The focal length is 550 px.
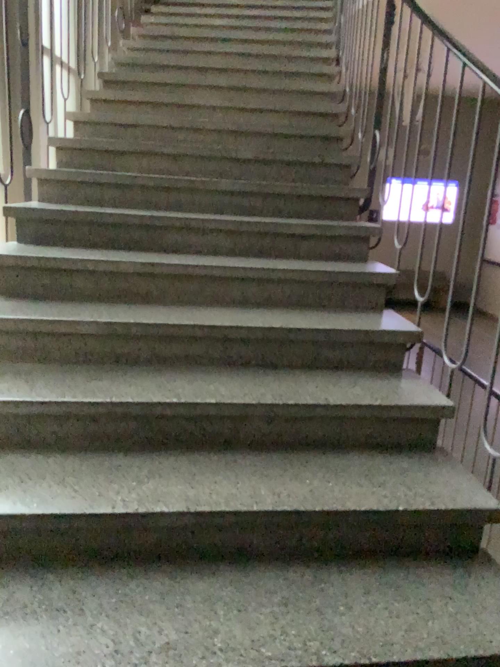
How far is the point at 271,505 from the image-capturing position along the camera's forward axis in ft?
4.47

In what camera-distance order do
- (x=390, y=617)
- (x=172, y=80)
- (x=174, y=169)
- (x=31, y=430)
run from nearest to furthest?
1. (x=390, y=617)
2. (x=31, y=430)
3. (x=174, y=169)
4. (x=172, y=80)

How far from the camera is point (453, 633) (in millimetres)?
1188

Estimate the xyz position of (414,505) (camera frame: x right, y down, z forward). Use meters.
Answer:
(0.42, 0.46, 1.40)

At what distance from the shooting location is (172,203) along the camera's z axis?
8.41 ft

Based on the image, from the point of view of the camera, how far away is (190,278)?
84.8 inches

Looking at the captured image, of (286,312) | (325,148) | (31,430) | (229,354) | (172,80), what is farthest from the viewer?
(172,80)

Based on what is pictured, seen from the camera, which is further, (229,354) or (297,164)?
(297,164)

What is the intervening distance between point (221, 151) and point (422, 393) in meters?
1.81

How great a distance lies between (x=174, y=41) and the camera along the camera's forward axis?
4191 millimetres

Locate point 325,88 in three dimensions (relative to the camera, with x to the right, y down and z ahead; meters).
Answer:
(0.51, -1.59, 3.67)

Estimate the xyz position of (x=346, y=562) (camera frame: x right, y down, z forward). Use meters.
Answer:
(0.25, 0.61, 1.40)

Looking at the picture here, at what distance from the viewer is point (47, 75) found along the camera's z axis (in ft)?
9.04

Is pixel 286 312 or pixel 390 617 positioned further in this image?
pixel 286 312

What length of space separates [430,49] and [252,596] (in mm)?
1905

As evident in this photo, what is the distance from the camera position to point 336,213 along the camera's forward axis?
8.73ft

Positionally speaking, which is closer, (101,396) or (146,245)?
(101,396)

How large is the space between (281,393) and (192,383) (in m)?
0.28

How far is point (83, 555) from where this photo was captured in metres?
1.35

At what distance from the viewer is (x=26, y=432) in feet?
5.16

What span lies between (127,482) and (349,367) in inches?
35.0

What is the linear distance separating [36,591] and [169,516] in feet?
1.09

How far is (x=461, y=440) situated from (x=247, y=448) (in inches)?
69.5
